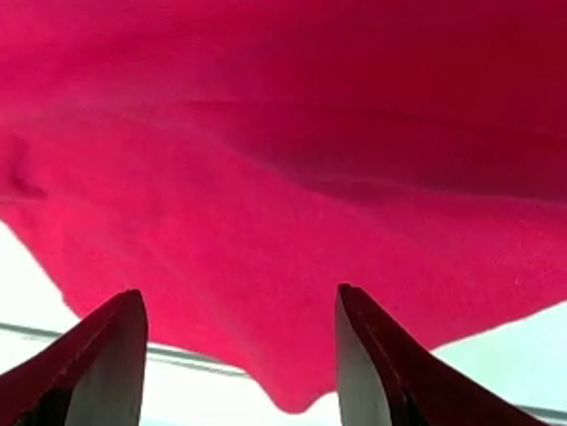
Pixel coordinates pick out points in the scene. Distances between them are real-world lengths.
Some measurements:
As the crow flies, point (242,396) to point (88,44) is 8.7 in.
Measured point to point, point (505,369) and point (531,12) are 6.0 in apart.
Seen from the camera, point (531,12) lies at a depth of 4.8 in.
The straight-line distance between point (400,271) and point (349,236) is 0.7 in.
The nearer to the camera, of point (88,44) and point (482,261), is point (88,44).
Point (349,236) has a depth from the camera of 7.6 in.
